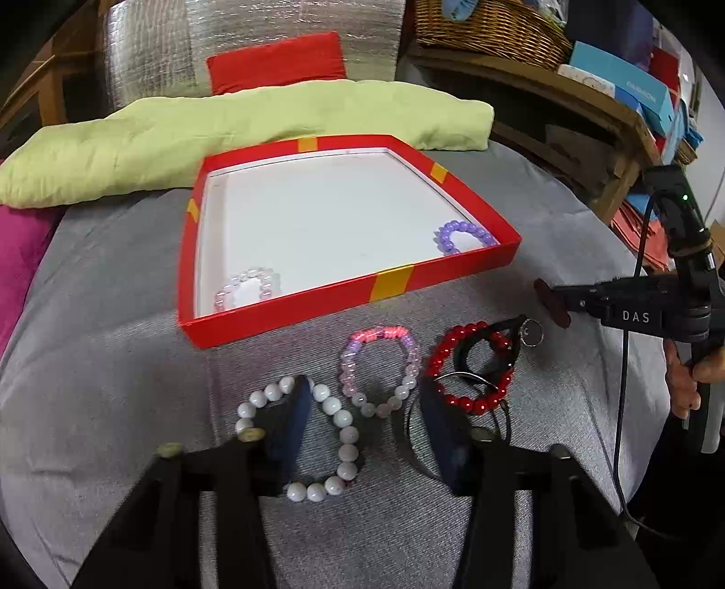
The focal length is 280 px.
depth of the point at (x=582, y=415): 5.6 in.
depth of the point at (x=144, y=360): 5.8 in.
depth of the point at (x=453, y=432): 3.0 in.
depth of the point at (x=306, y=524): 4.1 in.
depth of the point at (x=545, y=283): 8.0 in.
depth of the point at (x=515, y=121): 27.3 in.
